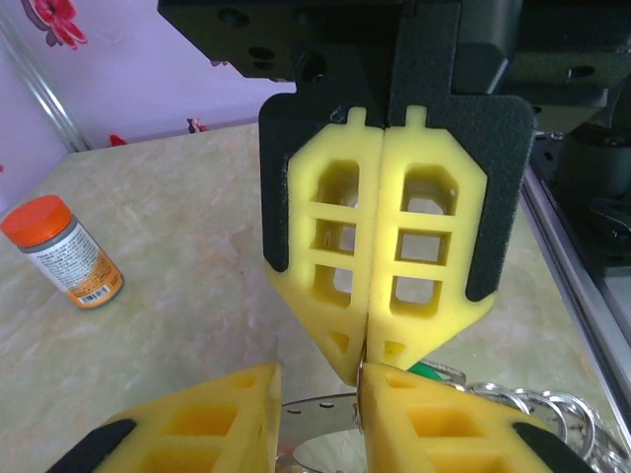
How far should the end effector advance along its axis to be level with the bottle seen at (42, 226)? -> 22 cm.
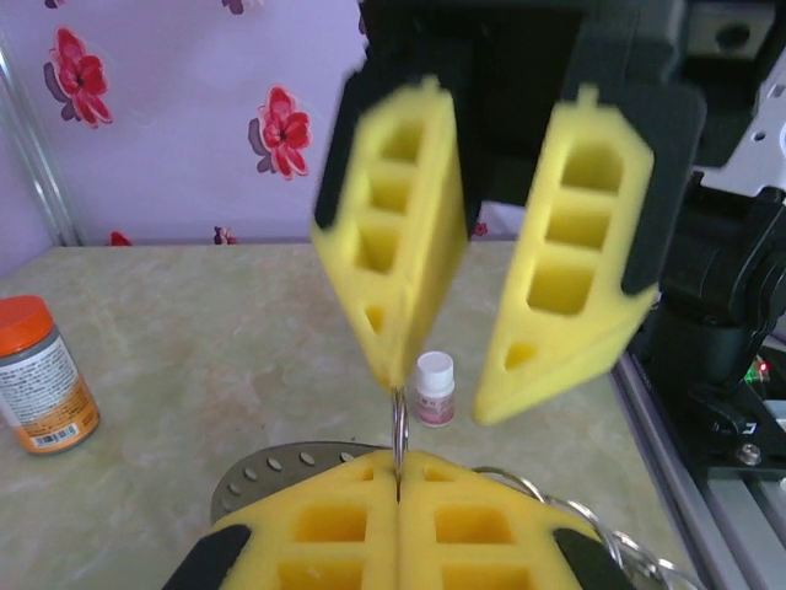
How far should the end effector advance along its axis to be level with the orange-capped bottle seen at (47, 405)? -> 18 cm.
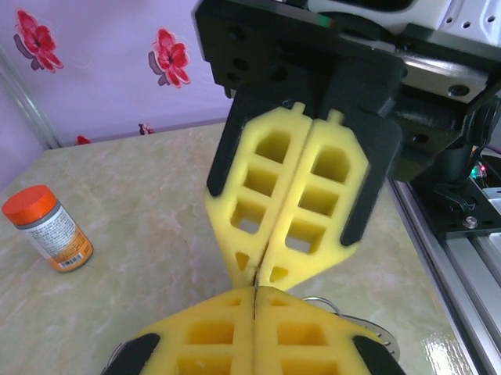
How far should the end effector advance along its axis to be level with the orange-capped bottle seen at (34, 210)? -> 21 cm.
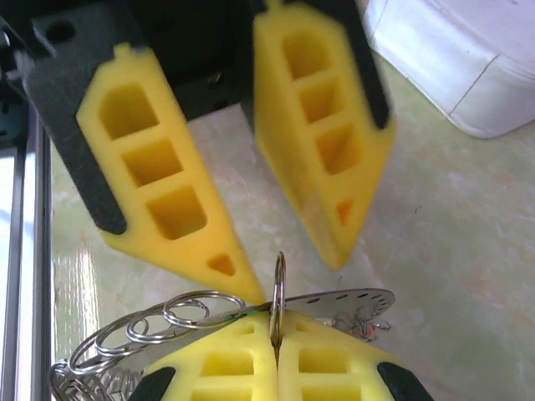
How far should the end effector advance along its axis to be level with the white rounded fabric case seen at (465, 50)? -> 31 cm.
